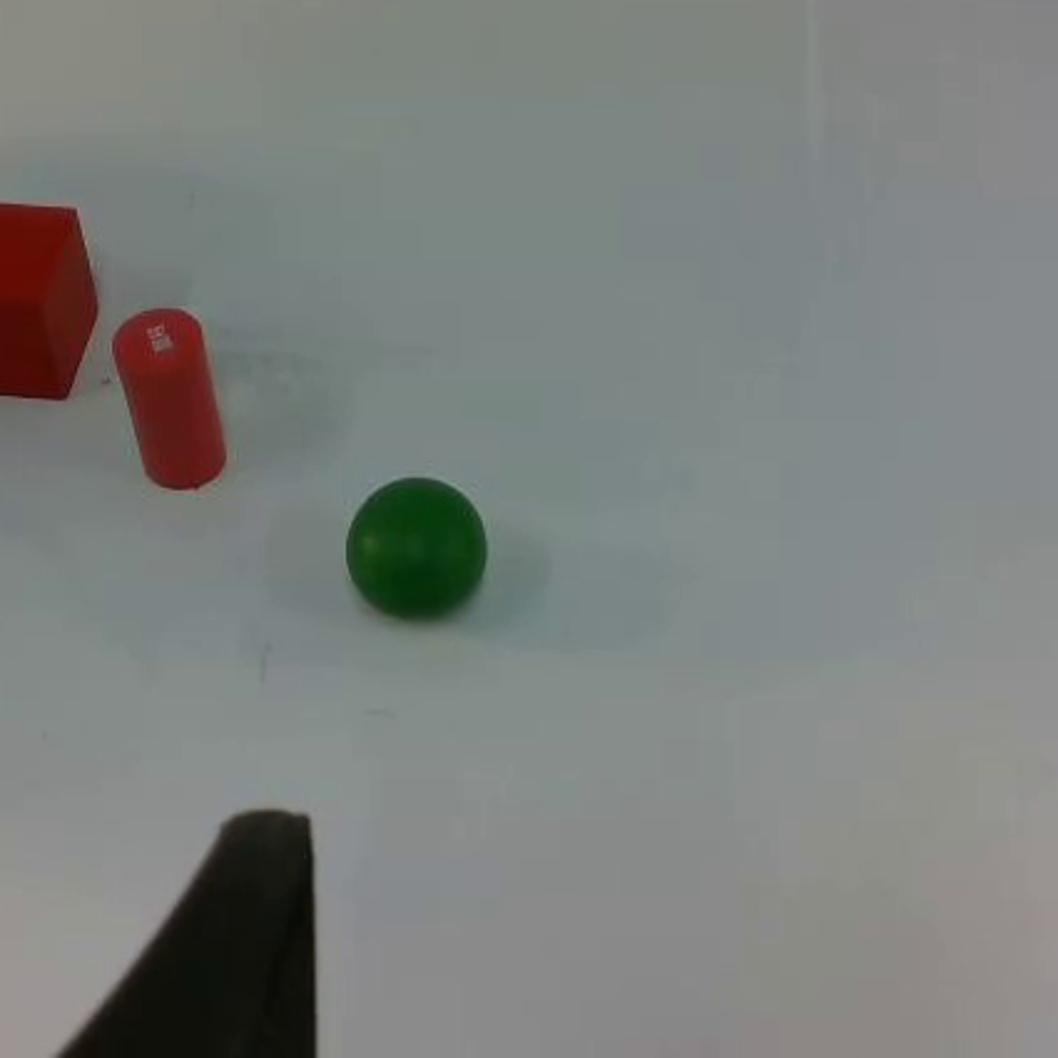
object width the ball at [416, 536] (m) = 0.042
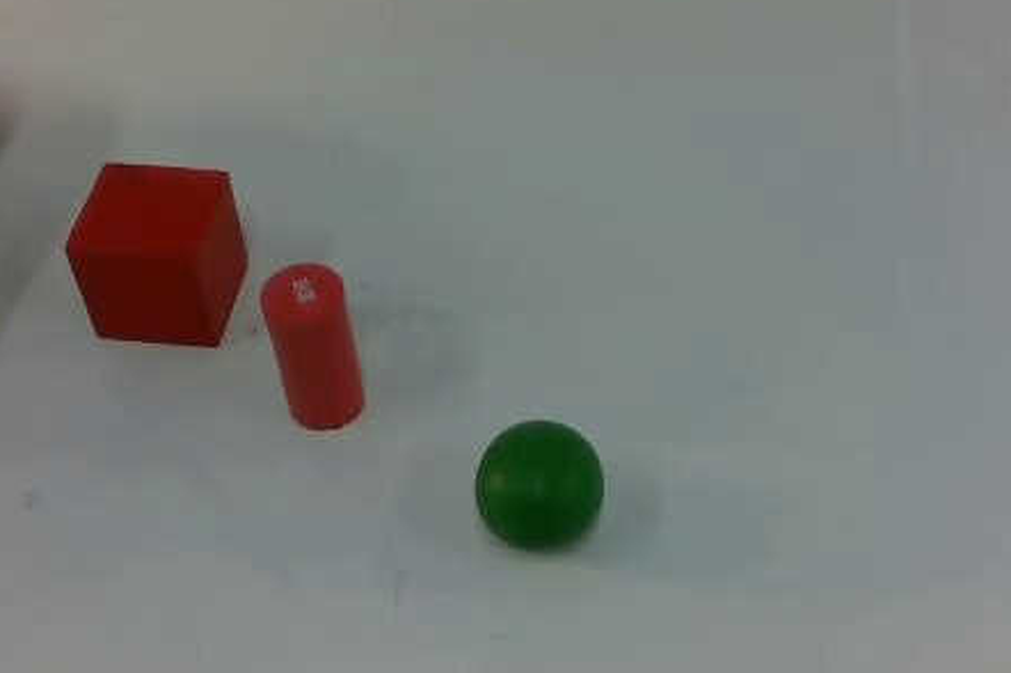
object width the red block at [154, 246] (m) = 0.070
